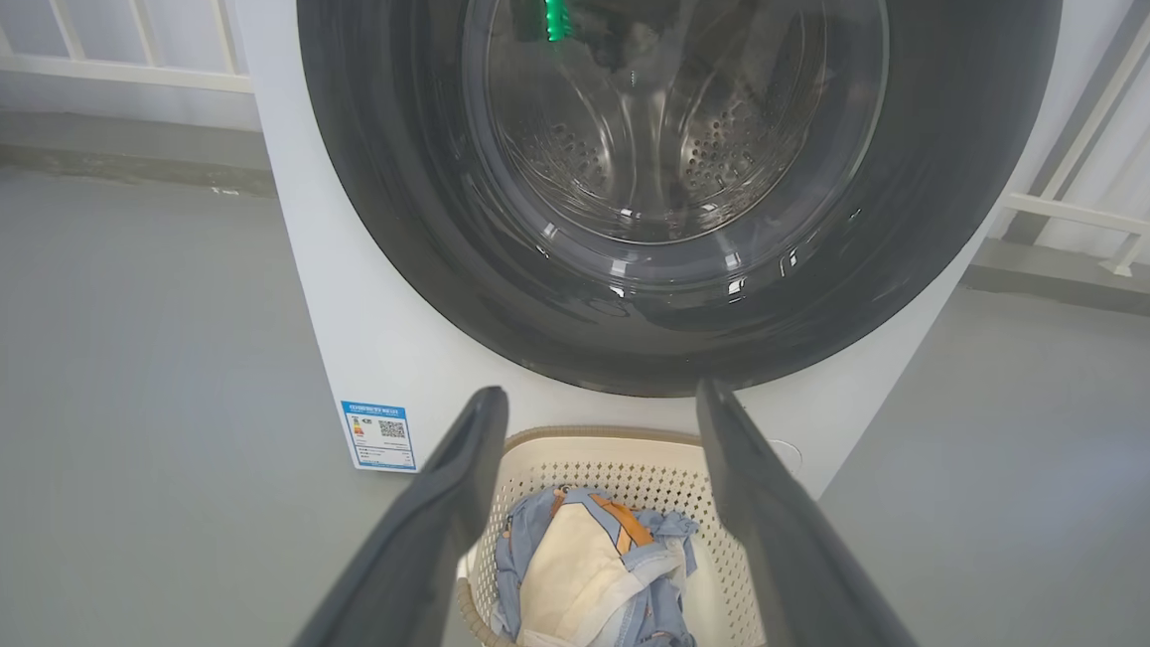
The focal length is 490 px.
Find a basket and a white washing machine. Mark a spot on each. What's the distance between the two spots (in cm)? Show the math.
Basket: at (645, 463), depth ≈ 53.0 cm
White washing machine: at (641, 170), depth ≈ 42.2 cm
Gap across the image ≈ 28.5 cm
Depth gap = 53.0 - 42.2 = 10.8 cm
Straight-line distance = sqrt(gap across the image^2 + depth gap^2) = sqrt(28.5^2 + 10.8^2) = 30.5 cm
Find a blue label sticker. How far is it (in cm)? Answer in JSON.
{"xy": [375, 421], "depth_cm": 50.9}
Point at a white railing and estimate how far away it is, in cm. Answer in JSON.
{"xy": [75, 66], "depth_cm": 95.7}
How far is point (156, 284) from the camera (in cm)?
78.5
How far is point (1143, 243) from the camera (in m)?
1.297
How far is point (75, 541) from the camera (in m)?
0.453
